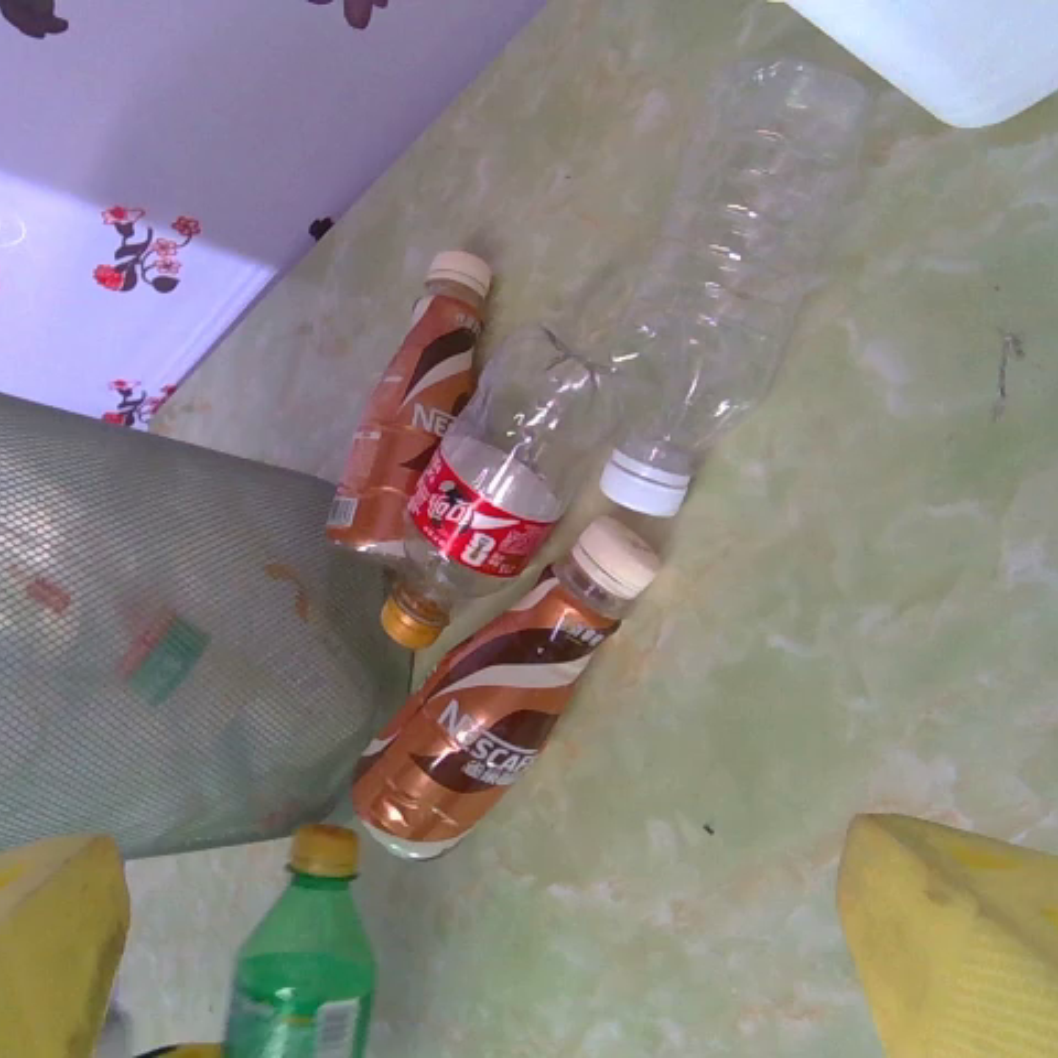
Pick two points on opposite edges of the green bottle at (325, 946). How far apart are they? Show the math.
True size ≈ 5.4 cm
Opposite edges: (248, 937), (372, 953)
Apparent size = √((372 - 248)² + (953 - 937)²) = 125 px
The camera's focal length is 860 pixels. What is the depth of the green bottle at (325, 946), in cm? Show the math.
Distance = focal length × true size / apparent size = 860 × 5.4 / 125 = 37.2 cm
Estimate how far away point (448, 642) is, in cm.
44.1
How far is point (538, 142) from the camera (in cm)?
44.5
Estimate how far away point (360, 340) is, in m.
0.56
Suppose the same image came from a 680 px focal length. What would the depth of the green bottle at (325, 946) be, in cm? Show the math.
Distance = focal length × true size / apparent size = 680 × 5.4 / 125 = 29.4 cm
